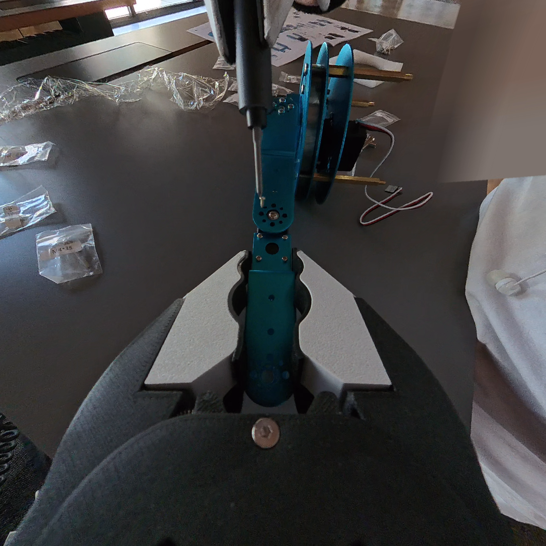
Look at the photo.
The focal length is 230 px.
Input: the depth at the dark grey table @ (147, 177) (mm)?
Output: 256 mm
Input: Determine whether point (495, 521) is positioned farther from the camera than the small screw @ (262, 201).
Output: No
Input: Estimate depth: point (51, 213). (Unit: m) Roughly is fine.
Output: 0.22 m
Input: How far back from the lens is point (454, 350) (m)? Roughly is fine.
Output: 0.17 m
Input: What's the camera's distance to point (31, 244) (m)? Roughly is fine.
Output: 0.20 m
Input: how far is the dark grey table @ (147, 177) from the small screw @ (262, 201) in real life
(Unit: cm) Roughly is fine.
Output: 19 cm
